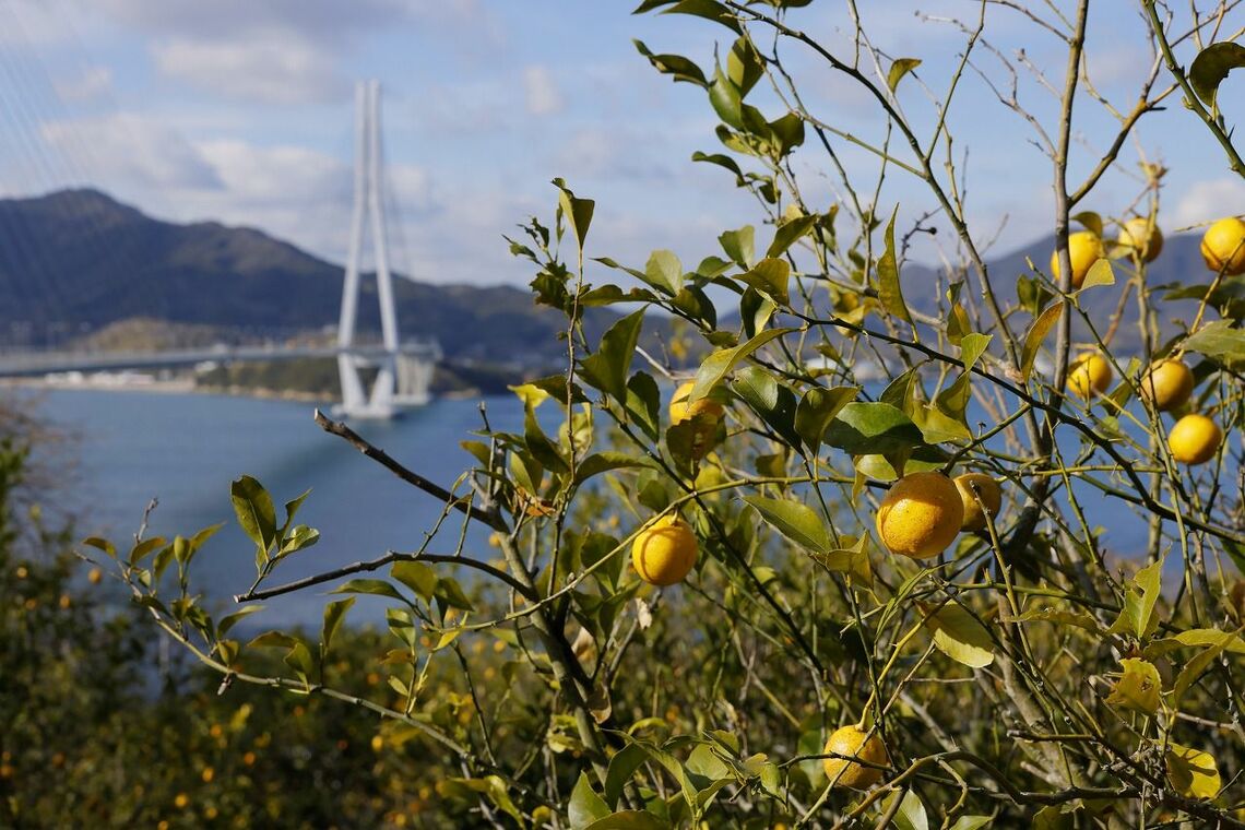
For a two-finger grasp, how wide is the ripe lemon fruit at 921,516? about 6.3cm
What is the distance between the camera and the green leaf at 891,276? about 118.9cm
